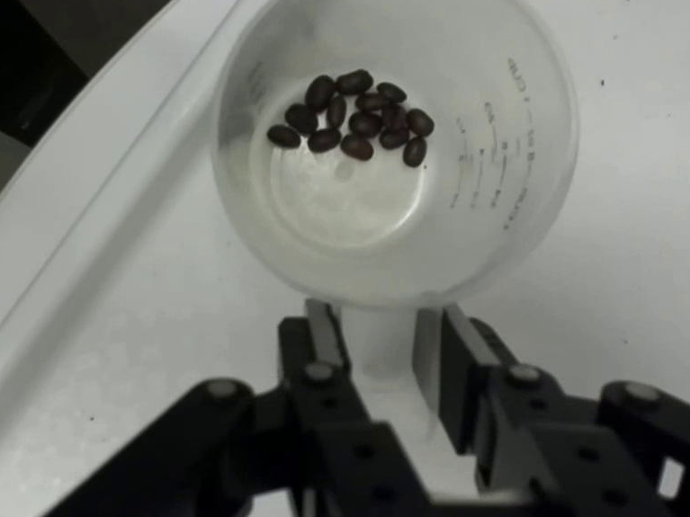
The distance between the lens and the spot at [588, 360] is twenty-five centimetres.
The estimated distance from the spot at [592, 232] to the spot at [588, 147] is three centimetres.
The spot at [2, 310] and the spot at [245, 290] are nine centimetres apart.
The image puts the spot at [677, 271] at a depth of twenty-five centimetres.
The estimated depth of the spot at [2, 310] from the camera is twenty-three centimetres.
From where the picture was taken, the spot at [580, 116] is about twenty-five centimetres away.
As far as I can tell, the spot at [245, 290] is twenty-four centimetres from the camera.
